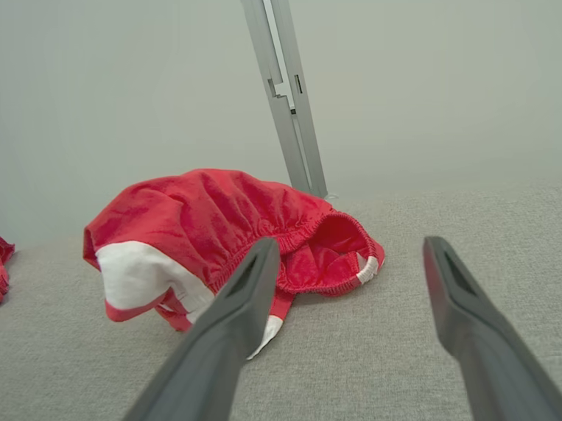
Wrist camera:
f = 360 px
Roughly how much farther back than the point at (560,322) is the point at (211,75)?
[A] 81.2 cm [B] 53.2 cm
[B] 53.2 cm
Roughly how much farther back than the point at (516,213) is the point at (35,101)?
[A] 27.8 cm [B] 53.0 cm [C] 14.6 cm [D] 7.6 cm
[B] 53.0 cm
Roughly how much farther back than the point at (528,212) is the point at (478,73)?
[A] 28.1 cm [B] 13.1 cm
[A] 28.1 cm
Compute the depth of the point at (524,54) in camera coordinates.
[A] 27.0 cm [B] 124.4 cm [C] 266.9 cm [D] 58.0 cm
[D] 58.0 cm
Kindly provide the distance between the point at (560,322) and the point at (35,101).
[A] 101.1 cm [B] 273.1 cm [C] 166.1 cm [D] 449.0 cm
[A] 101.1 cm
